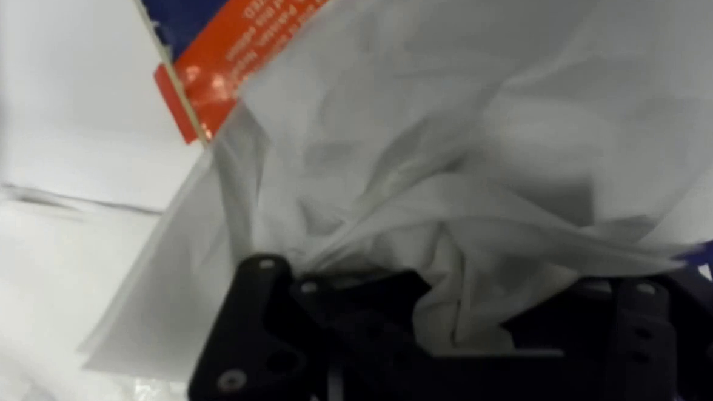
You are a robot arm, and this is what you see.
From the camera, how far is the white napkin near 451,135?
about 133 millimeters

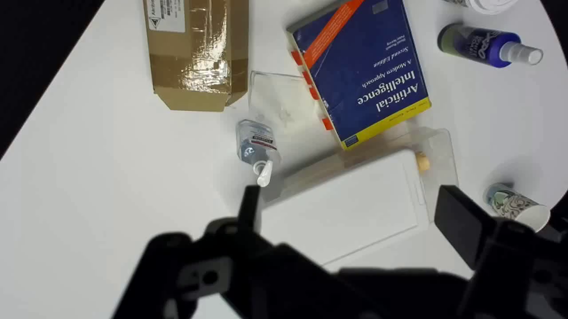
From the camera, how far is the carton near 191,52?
about 480 millimeters

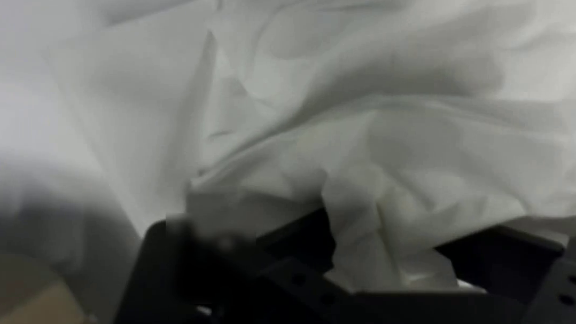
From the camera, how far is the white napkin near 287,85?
about 130 millimeters

